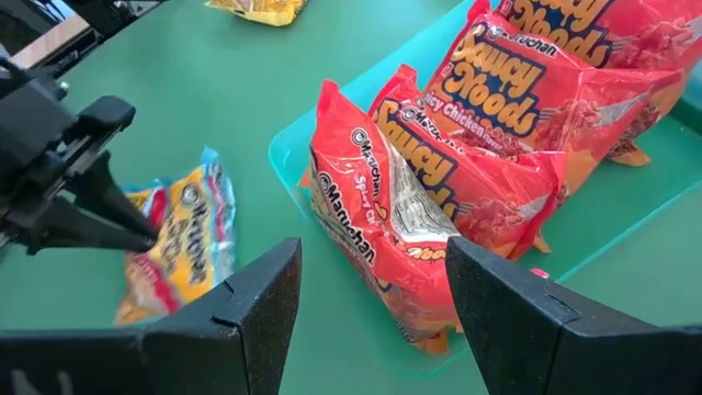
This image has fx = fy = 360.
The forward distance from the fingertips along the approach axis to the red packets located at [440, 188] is 10.7 centimeters.
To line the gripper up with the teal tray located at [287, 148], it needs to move 5.6 centimeters left.
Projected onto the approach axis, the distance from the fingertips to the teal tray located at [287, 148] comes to 16.2 centimeters.
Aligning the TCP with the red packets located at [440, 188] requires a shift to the right.
